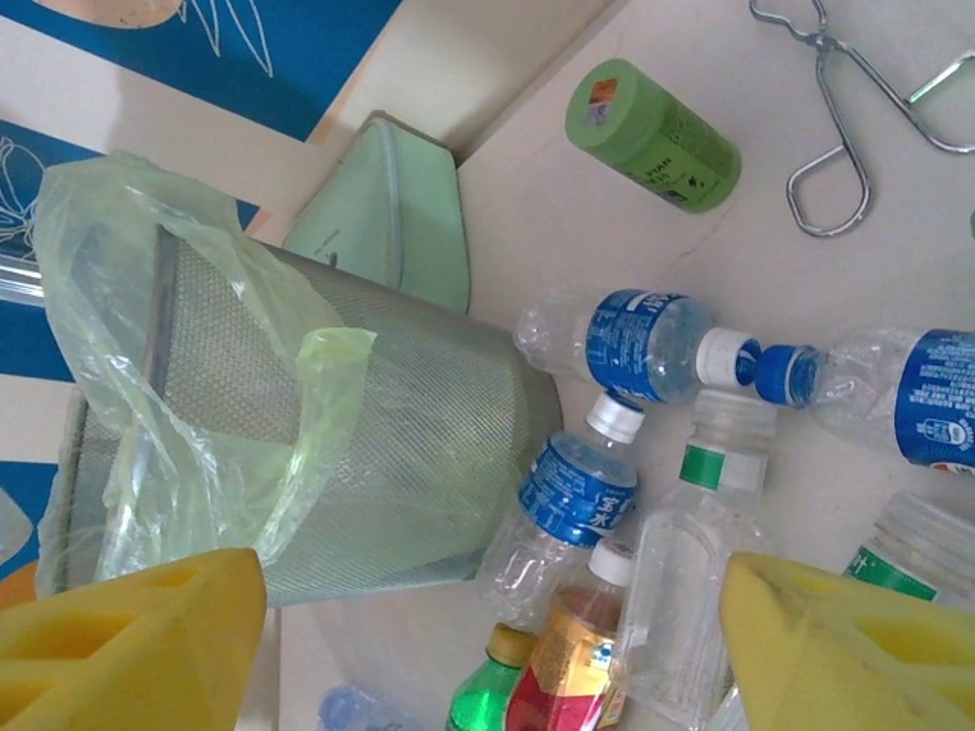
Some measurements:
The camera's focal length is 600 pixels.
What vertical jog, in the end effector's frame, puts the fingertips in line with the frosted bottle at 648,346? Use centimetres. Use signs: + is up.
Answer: -6.4
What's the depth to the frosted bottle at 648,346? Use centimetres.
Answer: 32.3
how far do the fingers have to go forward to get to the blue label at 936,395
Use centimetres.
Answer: 12.6
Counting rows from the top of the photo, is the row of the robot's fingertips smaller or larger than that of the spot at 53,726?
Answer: smaller
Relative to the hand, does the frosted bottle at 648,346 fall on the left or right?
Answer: right
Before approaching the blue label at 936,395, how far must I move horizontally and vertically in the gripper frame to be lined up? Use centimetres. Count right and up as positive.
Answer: 16.7, -3.8
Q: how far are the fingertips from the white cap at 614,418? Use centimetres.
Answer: 27.0
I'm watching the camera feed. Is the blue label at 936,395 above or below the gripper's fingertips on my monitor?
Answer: above
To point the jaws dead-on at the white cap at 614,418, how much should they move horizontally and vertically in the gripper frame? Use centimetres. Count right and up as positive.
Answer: 7.3, -11.4
